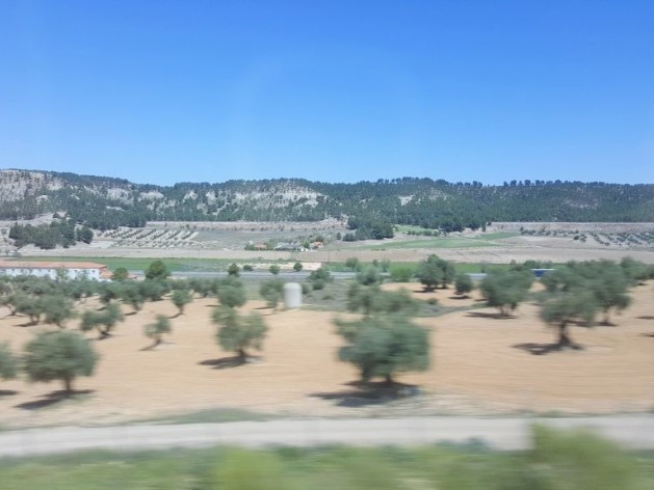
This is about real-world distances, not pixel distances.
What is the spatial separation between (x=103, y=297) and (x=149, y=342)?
72.9 feet

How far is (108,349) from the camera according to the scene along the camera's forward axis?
138 feet

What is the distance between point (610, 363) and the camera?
30.7 metres

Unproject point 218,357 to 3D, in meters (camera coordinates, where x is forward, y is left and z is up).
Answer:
(37.06, 5.31, -5.55)

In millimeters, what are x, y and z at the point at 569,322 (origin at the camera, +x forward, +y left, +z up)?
(37017, -11962, -3826)

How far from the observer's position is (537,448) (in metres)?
7.83

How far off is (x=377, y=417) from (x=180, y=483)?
10413mm

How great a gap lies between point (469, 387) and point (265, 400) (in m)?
6.97

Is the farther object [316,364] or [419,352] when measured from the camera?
[316,364]

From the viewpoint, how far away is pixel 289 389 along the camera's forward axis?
26.4m

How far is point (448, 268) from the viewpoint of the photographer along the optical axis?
6825 cm

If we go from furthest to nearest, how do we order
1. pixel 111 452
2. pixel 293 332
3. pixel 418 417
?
pixel 293 332 → pixel 418 417 → pixel 111 452

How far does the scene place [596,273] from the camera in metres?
48.7

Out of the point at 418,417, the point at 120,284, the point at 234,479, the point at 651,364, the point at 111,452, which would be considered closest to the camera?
the point at 234,479

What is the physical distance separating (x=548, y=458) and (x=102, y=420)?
630 inches

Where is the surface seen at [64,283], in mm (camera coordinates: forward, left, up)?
(72238, 25037, -3731)

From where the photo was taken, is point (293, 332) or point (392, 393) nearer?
point (392, 393)

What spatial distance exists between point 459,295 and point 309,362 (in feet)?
102

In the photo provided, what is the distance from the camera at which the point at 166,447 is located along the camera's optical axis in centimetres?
1389

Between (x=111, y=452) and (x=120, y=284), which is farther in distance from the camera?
(x=120, y=284)

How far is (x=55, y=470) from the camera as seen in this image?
1120 centimetres

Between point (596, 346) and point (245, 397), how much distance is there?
1864 cm

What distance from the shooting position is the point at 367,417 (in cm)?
1933
